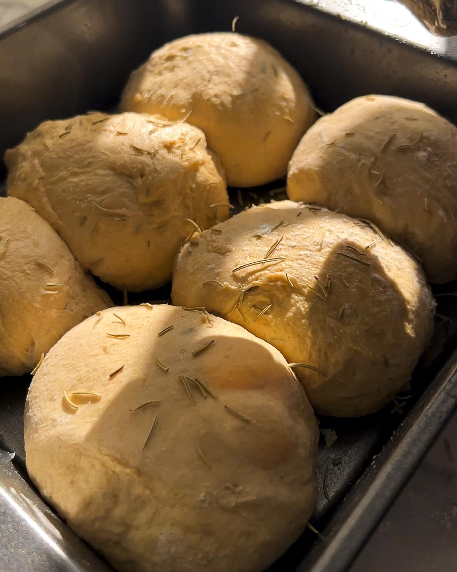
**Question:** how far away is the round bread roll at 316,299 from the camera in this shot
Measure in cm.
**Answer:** 25.7 centimetres

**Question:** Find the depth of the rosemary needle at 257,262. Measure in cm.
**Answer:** 26.7 centimetres

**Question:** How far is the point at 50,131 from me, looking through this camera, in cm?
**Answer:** 30.4 centimetres

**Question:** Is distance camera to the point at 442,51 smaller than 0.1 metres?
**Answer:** No

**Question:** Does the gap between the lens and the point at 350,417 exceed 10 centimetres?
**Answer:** Yes

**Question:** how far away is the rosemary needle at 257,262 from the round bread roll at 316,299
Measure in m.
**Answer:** 0.025 metres

